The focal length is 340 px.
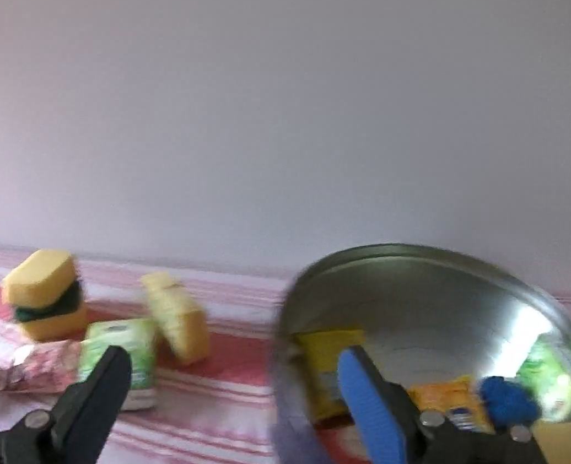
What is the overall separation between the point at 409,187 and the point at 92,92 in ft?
1.04

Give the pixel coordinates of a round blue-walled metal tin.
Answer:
[452,272]

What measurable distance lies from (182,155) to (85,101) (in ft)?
0.39

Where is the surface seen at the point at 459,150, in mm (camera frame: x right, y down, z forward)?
(163, -78, 282)

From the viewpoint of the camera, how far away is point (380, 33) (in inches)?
9.71

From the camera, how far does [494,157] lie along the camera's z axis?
280 millimetres

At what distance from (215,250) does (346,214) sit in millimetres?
135

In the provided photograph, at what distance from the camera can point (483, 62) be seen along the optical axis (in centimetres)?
24.4

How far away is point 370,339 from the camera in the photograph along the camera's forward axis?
26.0 cm

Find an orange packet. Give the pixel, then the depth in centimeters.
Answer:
[458, 402], 17.9 centimeters

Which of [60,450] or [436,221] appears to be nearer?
[60,450]

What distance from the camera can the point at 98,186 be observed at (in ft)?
1.05

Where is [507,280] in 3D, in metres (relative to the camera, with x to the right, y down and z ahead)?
(0.202, 0.037, 0.259)

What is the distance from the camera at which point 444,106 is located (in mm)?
267

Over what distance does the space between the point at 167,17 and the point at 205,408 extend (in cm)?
31.8

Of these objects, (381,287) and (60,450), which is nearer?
(60,450)

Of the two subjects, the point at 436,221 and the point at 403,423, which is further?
the point at 436,221

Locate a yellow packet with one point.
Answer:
(326, 371)

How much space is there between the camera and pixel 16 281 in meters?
0.21

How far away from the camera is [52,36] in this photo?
0.25 metres
